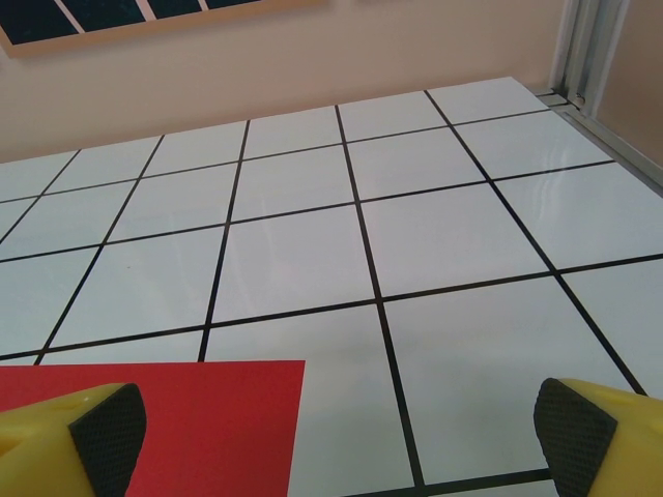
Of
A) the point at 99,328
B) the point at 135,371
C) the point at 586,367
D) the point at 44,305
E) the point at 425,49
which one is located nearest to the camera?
the point at 586,367

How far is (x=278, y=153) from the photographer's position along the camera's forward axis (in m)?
0.391

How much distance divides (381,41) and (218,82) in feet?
0.596

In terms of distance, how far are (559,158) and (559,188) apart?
0.143 ft

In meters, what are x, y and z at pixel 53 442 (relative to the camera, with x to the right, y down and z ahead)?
(-0.045, 0.031, 0.066)

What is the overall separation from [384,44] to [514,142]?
0.596ft

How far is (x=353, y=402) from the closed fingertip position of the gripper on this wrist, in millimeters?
104

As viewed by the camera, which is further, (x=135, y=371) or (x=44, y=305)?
(x=44, y=305)

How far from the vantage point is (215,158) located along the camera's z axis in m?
0.402

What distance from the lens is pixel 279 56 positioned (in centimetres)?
43.2

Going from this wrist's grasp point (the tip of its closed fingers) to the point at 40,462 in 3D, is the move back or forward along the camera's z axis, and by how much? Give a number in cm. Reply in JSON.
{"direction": "back", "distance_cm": 3.0}

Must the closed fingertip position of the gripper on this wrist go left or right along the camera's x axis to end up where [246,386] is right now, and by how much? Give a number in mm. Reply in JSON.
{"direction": "left", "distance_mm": 45}

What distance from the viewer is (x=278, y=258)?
27.6 centimetres

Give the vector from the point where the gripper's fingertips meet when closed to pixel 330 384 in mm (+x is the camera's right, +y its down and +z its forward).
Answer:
(-2, 30, 106)

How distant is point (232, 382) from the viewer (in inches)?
8.21

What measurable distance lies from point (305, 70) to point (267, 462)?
39.4 centimetres

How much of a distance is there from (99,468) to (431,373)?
0.498 feet

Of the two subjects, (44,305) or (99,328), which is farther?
(44,305)

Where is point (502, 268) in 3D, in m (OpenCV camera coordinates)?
(0.101, 0.009, 0.240)

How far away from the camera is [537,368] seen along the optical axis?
190 mm

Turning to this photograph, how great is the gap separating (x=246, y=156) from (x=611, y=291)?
0.315 metres

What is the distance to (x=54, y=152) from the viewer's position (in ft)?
1.597

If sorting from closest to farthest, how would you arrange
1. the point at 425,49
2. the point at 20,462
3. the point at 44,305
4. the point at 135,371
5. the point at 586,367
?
the point at 20,462 → the point at 586,367 → the point at 135,371 → the point at 44,305 → the point at 425,49

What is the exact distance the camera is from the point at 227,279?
0.268 m

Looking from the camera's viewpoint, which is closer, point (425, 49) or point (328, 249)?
point (328, 249)

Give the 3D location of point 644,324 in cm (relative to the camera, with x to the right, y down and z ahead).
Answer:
(15.4, 3.5, 19.9)

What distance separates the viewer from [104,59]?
424 millimetres
